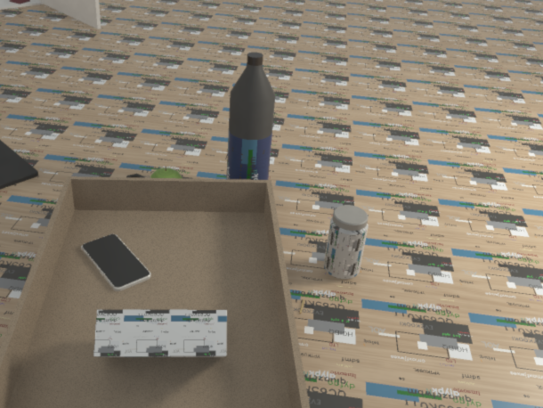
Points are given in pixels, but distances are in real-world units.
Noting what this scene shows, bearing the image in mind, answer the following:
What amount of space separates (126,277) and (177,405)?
27.1 cm

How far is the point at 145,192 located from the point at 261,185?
22.9 centimetres

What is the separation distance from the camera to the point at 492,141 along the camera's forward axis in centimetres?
158.1

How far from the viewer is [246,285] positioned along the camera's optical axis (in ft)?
3.387

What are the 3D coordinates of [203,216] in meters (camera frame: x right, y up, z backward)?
(-0.136, -0.026, -1.191)

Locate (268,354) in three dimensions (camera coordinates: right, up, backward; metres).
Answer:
(-0.005, -0.225, -0.909)

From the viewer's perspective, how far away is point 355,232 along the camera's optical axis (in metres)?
1.012

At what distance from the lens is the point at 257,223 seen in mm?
1188

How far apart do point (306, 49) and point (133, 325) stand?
4.920 ft

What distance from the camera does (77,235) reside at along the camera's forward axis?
3.639 feet

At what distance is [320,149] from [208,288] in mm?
579

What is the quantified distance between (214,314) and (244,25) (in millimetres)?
1679

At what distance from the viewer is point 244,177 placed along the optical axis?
3.944 feet

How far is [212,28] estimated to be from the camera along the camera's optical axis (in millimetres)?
2220

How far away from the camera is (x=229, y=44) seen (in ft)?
6.825

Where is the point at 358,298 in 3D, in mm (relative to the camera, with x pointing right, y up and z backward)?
(147, -161, -1032)

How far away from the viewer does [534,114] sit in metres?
1.747

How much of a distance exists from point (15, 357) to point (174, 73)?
1.173 m
